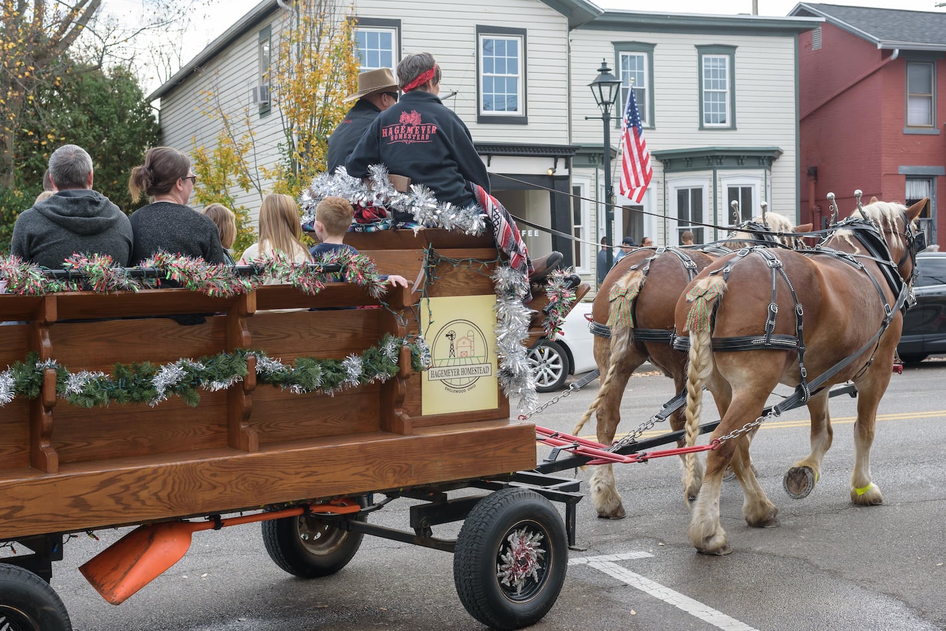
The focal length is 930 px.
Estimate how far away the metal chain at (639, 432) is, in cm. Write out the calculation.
Edges: (611, 452), (667, 414)
Physical span ~ 42.9 cm
Span in pixels = sqrt((667 - 611)**2 + (452 - 414)**2) = 68 px
Distance = focal length * physical span / span in pixels = 930 * 42.9 / 68 = 586.7 cm
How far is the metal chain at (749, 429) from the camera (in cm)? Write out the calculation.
Edges: (711, 445), (775, 409)
Physical span ~ 46.0 cm
Span in pixels = sqrt((775 - 711)**2 + (445 - 409)**2) = 73 px
Distance = focal length * physical span / span in pixels = 930 * 46.0 / 73 = 586.0 cm
